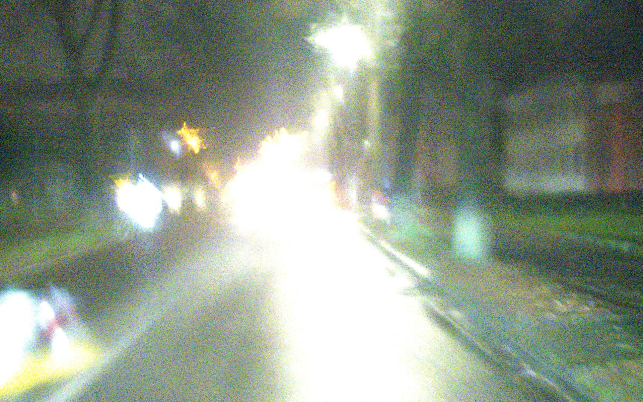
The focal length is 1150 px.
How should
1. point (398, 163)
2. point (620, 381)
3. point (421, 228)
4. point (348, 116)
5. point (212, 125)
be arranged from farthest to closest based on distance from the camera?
point (212, 125)
point (348, 116)
point (398, 163)
point (421, 228)
point (620, 381)

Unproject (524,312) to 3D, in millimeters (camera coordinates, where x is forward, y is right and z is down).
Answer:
(12070, 2160, 1210)

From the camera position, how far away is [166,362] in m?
9.42

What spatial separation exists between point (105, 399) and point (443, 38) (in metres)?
22.5

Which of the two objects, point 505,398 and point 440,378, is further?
point 440,378

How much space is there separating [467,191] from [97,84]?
16.0 meters

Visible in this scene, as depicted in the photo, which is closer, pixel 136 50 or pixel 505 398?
pixel 505 398

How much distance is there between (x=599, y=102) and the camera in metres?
59.9

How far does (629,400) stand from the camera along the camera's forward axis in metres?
7.42

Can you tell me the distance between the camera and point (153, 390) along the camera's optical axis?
8.04 meters

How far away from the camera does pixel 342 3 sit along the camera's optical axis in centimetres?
4383

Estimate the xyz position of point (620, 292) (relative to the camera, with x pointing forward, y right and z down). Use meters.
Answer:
(12.86, 3.37, 1.07)

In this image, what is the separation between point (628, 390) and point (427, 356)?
258 centimetres

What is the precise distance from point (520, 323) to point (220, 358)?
317cm

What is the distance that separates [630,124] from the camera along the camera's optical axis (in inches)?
2207

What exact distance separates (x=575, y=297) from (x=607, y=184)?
4800 centimetres

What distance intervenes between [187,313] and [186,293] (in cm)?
223

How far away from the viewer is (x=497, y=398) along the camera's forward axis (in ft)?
26.3

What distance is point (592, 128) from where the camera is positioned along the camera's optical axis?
201 feet

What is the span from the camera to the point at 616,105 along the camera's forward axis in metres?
56.6

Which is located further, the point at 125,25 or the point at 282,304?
the point at 125,25

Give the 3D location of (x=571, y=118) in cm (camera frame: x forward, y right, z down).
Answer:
(6593, 1447, -451)

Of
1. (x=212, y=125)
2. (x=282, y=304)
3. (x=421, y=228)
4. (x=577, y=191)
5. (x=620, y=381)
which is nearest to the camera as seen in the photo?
(x=620, y=381)
